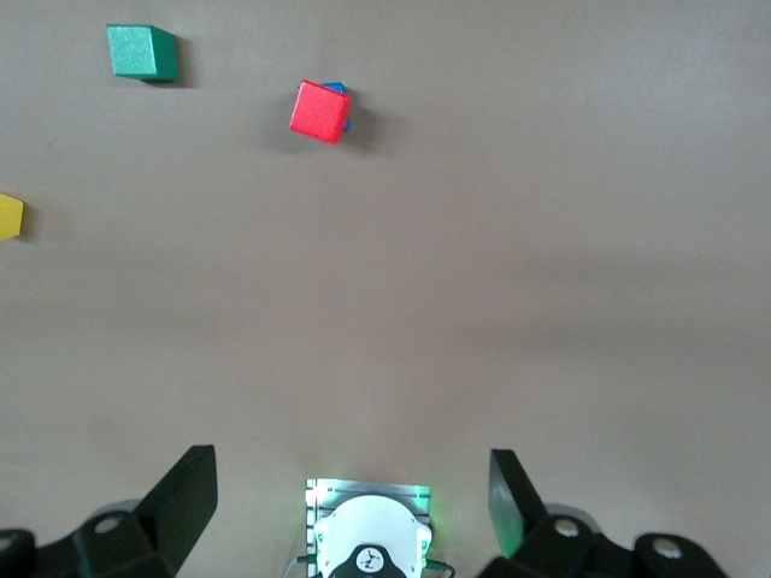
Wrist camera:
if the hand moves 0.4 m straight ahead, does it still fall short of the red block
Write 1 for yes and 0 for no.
0
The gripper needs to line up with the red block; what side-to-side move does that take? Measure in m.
left 0.055
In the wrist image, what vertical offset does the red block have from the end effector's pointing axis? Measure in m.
up 0.201
